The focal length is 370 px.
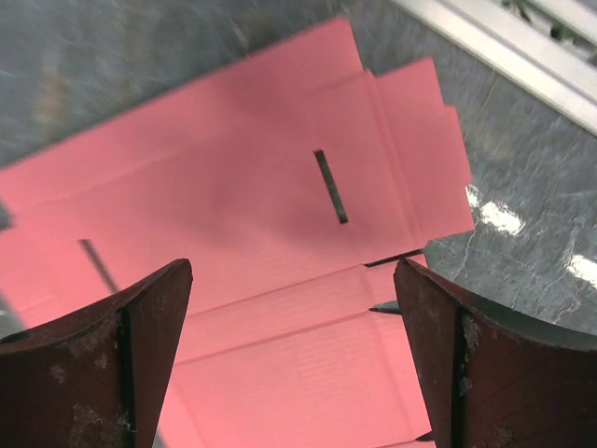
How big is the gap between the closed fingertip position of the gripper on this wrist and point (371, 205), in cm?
4.7

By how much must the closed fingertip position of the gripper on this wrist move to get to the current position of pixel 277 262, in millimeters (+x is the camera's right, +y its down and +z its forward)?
(-7, 0, 28)

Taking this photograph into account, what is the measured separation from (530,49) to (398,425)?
7.56 inches

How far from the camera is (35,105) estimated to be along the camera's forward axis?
165 mm

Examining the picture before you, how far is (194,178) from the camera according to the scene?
168mm

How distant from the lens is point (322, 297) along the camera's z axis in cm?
18.1

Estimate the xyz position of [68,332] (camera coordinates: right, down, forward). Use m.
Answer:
(-0.051, 0.024, 0.080)

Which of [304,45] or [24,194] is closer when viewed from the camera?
[304,45]

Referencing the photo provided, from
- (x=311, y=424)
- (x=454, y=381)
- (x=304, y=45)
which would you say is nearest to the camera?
(x=454, y=381)

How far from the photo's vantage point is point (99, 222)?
7.11 inches

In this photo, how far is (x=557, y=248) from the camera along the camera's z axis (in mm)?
162

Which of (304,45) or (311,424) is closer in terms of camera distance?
(304,45)

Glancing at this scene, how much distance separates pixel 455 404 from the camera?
3.80 inches

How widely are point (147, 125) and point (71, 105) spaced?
0.037 m

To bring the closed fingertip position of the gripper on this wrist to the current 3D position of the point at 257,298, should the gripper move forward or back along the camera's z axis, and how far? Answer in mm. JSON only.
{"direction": "forward", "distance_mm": 35}

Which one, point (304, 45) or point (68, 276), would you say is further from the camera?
point (68, 276)

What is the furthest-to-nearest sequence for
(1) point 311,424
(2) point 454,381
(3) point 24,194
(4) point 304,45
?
(1) point 311,424 → (3) point 24,194 → (4) point 304,45 → (2) point 454,381

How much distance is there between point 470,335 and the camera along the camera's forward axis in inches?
3.47

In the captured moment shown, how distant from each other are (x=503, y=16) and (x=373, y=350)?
0.157 metres

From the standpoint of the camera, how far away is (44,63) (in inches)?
6.28

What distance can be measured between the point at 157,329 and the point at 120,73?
11.3cm

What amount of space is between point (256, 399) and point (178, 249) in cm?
9.7

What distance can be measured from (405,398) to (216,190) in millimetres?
147

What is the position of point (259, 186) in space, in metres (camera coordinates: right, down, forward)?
(-0.017, -0.017, 0.166)

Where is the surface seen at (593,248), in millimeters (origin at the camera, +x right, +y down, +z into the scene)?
(132, 11, 160)

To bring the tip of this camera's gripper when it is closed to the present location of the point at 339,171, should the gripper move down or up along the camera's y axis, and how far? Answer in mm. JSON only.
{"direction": "up", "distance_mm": 42}

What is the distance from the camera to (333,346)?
0.189 m
